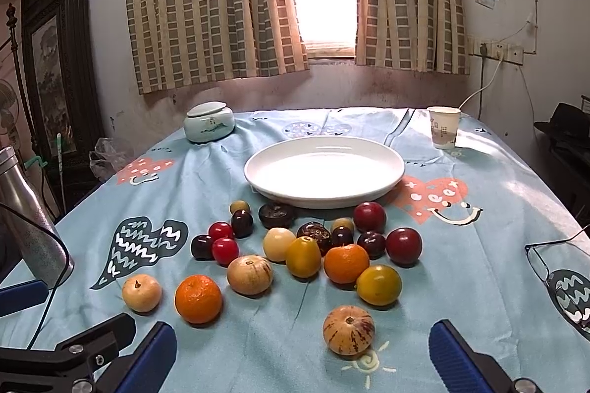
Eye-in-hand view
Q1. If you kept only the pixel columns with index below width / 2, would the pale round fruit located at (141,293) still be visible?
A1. Yes.

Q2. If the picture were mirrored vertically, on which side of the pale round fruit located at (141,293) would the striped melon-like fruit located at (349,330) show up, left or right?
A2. Right.

